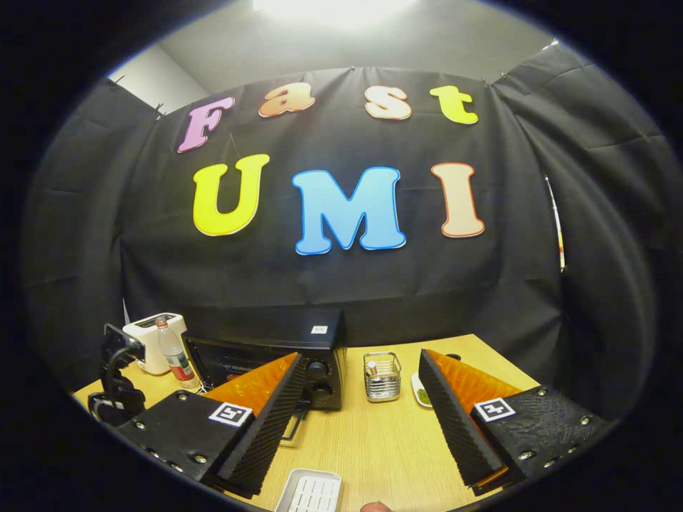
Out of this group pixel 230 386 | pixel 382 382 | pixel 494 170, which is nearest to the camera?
pixel 230 386

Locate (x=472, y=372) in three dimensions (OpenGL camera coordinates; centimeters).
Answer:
(7.1, -7.3, -9.5)

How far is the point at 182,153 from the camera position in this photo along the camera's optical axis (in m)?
0.727

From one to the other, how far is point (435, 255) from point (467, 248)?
11.3 cm

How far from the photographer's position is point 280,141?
70.8 centimetres

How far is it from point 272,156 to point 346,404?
0.852m

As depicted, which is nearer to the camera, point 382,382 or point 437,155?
point 382,382

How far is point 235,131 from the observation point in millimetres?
727

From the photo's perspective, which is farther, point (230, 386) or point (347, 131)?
point (347, 131)

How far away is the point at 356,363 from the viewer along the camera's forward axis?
22.46 inches

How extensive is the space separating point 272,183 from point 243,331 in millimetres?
532

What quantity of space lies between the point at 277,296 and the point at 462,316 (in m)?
0.611

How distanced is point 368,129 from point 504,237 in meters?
0.635

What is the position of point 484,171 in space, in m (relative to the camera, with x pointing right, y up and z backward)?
(0.501, 0.347, -0.646)

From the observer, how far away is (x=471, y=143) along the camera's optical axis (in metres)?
0.653

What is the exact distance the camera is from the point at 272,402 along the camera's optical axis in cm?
8.0

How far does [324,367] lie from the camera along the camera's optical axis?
0.341 m

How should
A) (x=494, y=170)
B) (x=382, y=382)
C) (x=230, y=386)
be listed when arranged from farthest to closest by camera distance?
(x=494, y=170), (x=382, y=382), (x=230, y=386)

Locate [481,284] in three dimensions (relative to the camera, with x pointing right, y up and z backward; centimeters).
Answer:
(45.6, -10.3, -64.3)

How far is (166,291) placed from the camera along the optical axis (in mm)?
719

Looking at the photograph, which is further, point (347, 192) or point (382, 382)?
point (347, 192)

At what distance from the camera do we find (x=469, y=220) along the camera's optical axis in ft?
2.132

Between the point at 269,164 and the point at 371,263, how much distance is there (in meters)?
0.515
